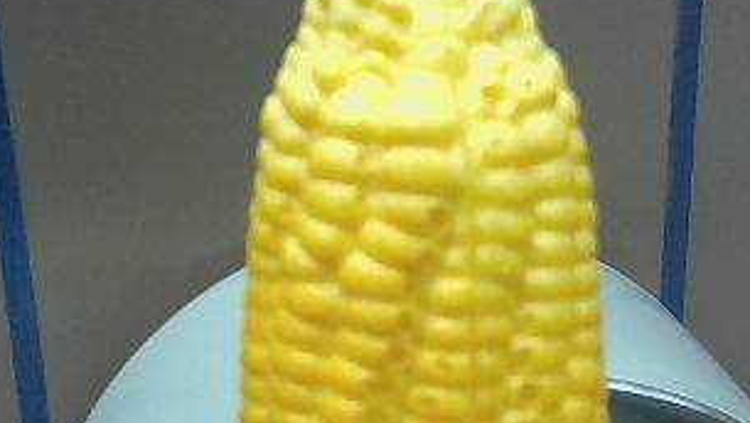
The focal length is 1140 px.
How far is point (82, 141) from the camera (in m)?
0.378
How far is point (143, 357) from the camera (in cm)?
36.7
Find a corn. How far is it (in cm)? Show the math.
Position in the image: (424, 411)
Opposite edges: (249, 282), (596, 282)
Size in pixels = 596 - 249 = 347 px
Real size ≈ 3.9 cm
Distance = focal length × real size / size in pixels = 1140 × 3.9 / 347 = 12.8 cm
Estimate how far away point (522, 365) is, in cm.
12.4
